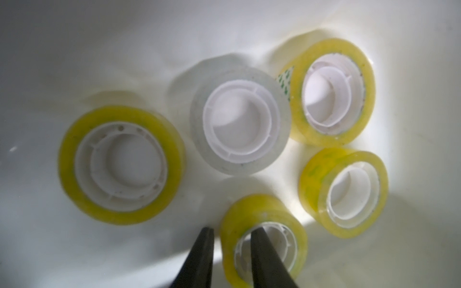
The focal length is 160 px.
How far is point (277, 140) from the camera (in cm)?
7.6
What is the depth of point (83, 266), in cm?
8.8
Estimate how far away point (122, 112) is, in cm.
6.6
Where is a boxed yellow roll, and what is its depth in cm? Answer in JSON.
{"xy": [327, 80], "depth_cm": 8.7}
